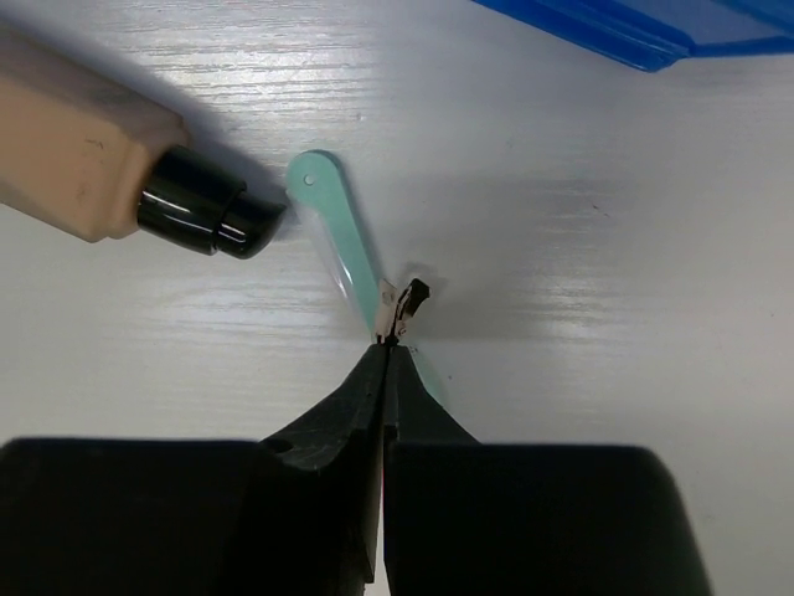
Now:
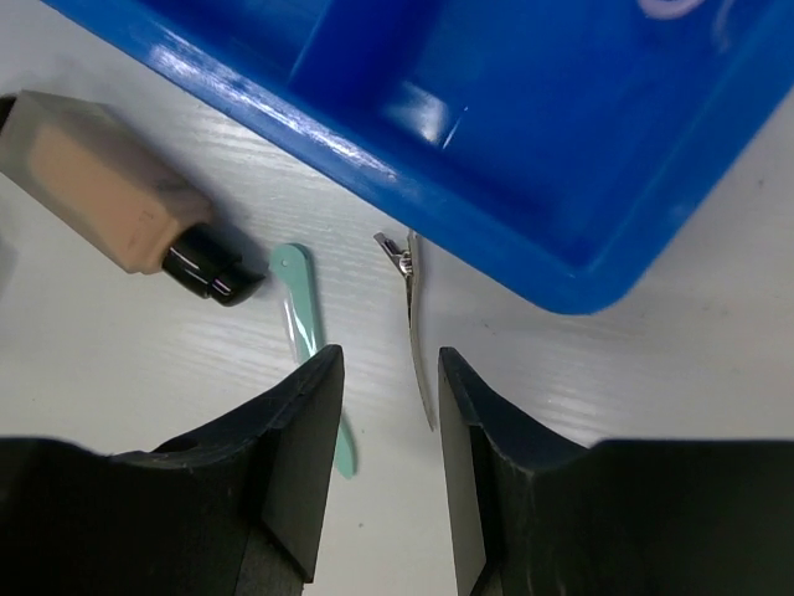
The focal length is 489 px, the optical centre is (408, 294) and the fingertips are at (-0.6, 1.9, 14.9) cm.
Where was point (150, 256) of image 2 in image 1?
[116, 209]
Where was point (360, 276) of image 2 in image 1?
[417, 174]
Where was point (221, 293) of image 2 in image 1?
[234, 241]
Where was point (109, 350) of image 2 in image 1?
[95, 354]
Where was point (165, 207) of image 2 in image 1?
[119, 127]
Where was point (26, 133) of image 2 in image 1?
out of view
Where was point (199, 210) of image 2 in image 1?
[167, 126]
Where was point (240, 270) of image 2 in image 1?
[249, 202]
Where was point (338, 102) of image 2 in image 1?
out of view
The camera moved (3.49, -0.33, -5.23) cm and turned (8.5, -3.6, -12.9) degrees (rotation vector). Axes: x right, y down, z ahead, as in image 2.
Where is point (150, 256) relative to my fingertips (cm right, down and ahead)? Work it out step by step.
Same point in image 1: (116, 209)
Lens distortion: small
With the camera's turn undone = (116, 209) rotated by (-8.5, 3.6, 12.9) degrees = (179, 227)
Disparity in x = 179 - 150 = 29 px
Pixels from centre = 179 - 408 = -229 px
Depth = (focal length * move right - pixels from centre * move ahead) / disparity = (489 * 3.49 - (-229) * (-5.23)) / 29 = (1706.61 - 1197.67) / 29 = 508.94 / 29 = 17.5 cm
Right of the camera = (x - centre x) * depth / focal length = (150 - 408) * 17.5 / 489 = -9.2 cm
Down from the camera = (y - centre y) * depth / focal length = (256 - 294) * 17.5 / 489 = -1.4 cm
From the fingertips = (right, down, depth) - fingertips = (-9.2, -1.4, 17.5) - (-0.6, 1.9, 14.9) = (-8.6, -3.3, 2.6) cm
Between the fingers? no
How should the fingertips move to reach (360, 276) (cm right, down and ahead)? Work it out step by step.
Same point in image 1: (417, 174)
Lens distortion: small
With the camera's turn undone = (417, 174) rotated by (-8.5, 3.6, 12.9) degrees = (465, 256)
Disparity in x = 465 - 360 = 105 px
Pixels from centre = 465 - 408 = 57 px
Depth = (focal length * move right - pixels from centre * move ahead) / disparity = (489 * 3.49 - 57 * (-5.23)) / 105 = (1706.61 - (-298.11)) / 105 = 2004.72 / 105 = 19.1 cm
Right of the camera = (x - centre x) * depth / focal length = (360 - 408) * 19.1 / 489 = -1.9 cm
Down from the camera = (y - centre y) * depth / focal length = (276 - 294) * 19.1 / 489 = -0.7 cm
From the fingertips = (right, down, depth) - fingertips = (-1.9, -0.7, 19.1) - (-0.6, 1.9, 14.9) = (-1.3, -2.6, 4.2) cm
Between the fingers? no
